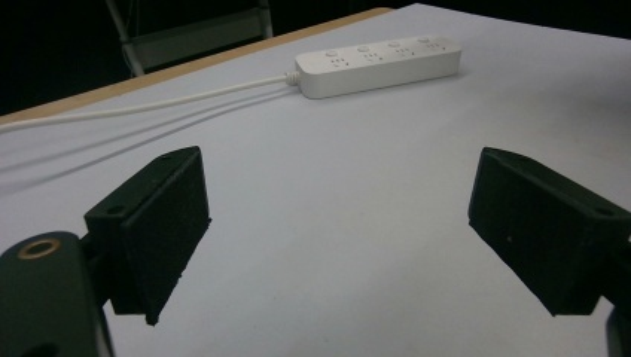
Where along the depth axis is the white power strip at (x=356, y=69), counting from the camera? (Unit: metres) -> Approximately 0.363 metres.
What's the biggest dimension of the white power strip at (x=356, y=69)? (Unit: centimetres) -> It's about 19.4 centimetres long.
